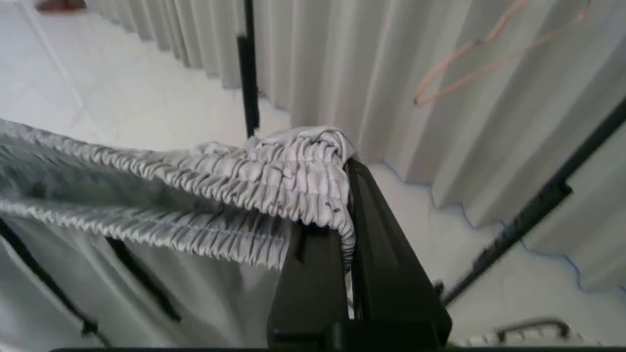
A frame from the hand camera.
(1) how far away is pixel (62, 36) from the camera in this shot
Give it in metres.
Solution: 2.23
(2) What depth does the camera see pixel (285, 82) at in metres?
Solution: 1.65
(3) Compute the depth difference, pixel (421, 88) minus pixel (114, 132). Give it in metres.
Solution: -0.40
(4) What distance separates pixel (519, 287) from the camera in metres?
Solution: 1.17
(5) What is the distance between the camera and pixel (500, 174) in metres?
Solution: 1.16
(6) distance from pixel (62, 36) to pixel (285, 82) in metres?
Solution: 1.82
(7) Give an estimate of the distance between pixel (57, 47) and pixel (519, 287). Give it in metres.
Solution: 2.98
